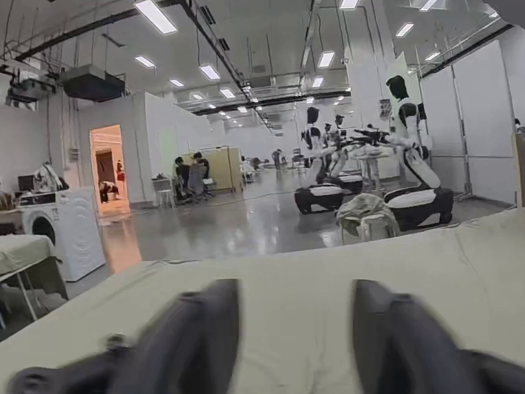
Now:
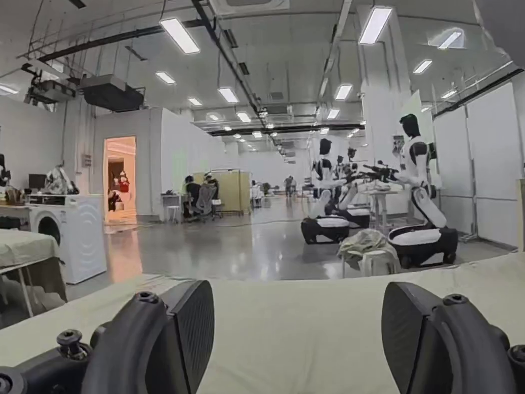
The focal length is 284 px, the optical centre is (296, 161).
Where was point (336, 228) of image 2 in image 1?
[330, 196]
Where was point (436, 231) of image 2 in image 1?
[431, 192]
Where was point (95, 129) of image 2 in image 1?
[79, 121]
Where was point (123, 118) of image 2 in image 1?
[106, 107]
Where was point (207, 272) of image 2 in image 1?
[205, 253]
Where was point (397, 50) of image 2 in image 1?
[378, 14]
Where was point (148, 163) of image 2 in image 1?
[136, 150]
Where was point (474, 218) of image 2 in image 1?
[467, 178]
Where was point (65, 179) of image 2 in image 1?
[53, 176]
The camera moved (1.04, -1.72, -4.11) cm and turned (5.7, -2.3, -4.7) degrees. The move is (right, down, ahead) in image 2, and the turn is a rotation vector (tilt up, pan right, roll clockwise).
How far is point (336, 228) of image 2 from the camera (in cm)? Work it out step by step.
In image 1: (330, 196)
Lens distortion: small
With the camera's turn undone = (330, 196) rotated by (-5.7, 2.3, 4.7) degrees = (338, 229)
Disparity in x = 338 - 336 = 2 px, too small to triangulate
Estimated depth ~ 400.0 cm
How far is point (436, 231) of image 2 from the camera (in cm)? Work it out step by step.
In image 1: (431, 192)
Lens distortion: too large to triangulate
Estimated depth ~ 257.9 cm
